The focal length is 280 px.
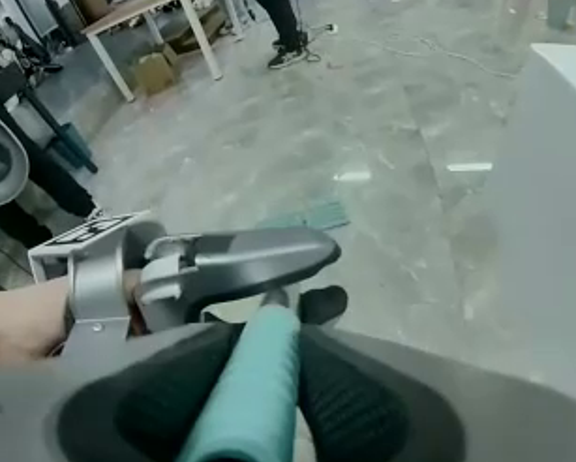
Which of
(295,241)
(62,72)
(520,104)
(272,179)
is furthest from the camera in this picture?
(62,72)

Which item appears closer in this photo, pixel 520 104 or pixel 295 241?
pixel 295 241

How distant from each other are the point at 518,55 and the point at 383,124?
1268mm

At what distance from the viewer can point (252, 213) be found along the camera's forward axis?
114.6cm

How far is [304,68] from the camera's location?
177.5 cm

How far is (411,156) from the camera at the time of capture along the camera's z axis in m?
1.12

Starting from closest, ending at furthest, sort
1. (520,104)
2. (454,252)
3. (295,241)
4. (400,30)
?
(295,241) → (520,104) → (454,252) → (400,30)

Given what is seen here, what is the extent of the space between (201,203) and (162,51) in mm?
1727

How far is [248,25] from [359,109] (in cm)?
229.5

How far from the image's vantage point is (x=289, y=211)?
1107 millimetres

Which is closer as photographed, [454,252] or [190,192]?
[454,252]

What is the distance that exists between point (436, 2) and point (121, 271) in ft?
11.31

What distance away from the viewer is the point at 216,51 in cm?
238.2

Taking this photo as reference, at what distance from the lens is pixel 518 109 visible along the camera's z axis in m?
0.62

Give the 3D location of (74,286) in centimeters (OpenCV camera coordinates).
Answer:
(-10.5, 3.1, 12.0)

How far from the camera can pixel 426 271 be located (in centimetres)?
86.0

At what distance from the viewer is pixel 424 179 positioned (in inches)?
41.20

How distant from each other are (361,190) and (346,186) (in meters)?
0.06

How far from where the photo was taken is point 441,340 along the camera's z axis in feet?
2.43

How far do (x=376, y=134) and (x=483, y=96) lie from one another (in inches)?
26.16

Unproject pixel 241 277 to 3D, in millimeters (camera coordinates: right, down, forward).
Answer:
(-25, 25, 150)

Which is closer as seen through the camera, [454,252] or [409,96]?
[454,252]

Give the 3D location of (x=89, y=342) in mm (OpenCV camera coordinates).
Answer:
(-89, 54, 110)
